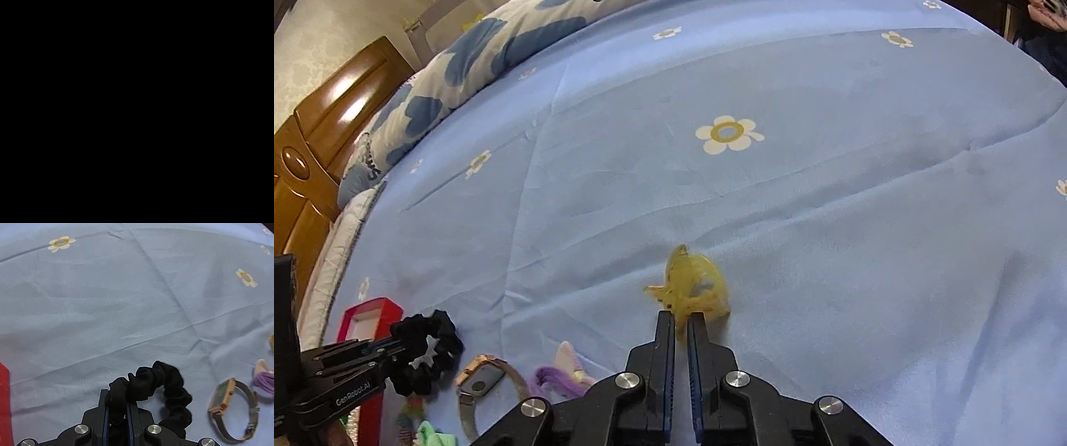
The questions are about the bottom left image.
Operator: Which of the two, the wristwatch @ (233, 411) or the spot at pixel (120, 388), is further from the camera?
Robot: the wristwatch @ (233, 411)
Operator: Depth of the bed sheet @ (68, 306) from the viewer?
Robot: approx. 178 mm
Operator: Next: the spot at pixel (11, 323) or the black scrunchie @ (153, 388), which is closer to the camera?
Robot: the black scrunchie @ (153, 388)
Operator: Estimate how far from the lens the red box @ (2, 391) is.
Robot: approx. 108 mm
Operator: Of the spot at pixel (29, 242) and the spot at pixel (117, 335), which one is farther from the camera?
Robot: the spot at pixel (29, 242)
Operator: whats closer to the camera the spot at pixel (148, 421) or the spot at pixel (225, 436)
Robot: the spot at pixel (148, 421)
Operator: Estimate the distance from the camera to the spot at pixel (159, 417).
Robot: approx. 131 mm
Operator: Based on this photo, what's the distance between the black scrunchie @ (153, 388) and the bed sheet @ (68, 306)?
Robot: approx. 125 mm
